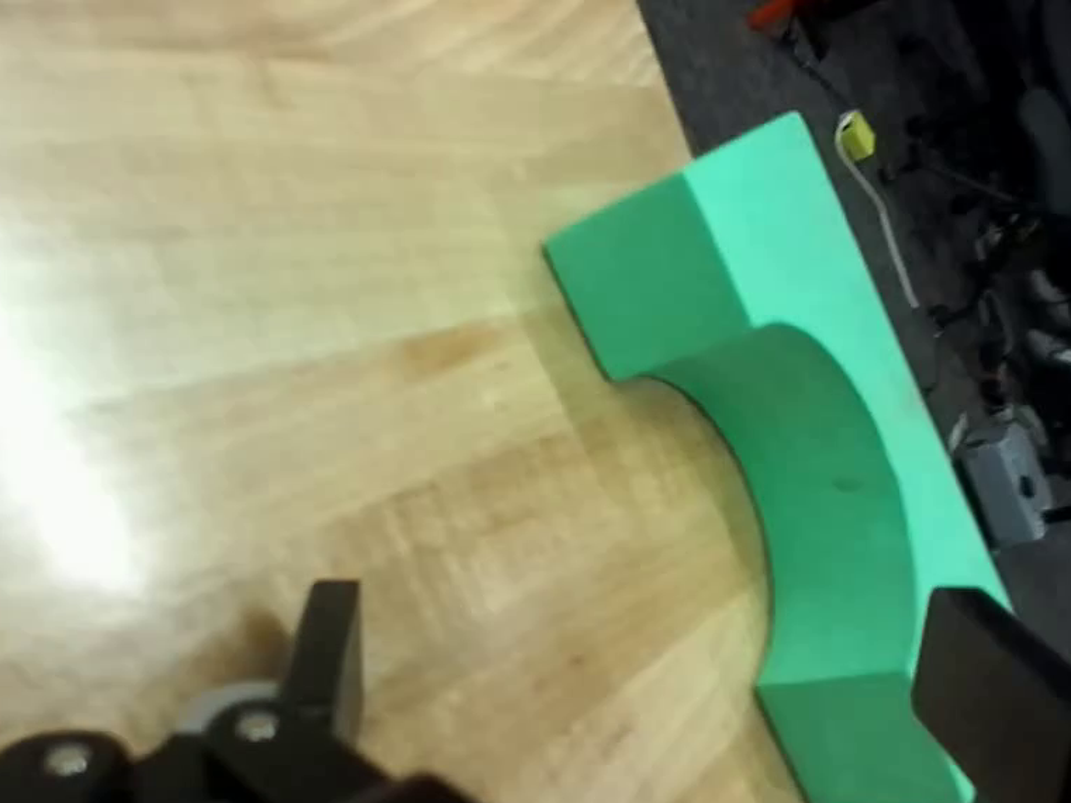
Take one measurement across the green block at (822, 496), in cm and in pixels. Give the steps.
True size ~ 15.4 cm
Edges: (669, 177), (969, 802)
Size in pixels = sqrt((969 - 669)**2 + (802 - 177)**2) = 693 px
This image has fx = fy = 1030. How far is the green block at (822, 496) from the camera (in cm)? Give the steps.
Depth = focal length * true size / size in pixels = 1030 * 15.4 / 693 = 22.9 cm
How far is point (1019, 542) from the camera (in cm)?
321.6
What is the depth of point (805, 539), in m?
0.26
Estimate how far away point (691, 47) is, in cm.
272.3
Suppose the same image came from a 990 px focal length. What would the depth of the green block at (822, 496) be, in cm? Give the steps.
Depth = focal length * true size / size in pixels = 990 * 15.4 / 693 = 22.0 cm
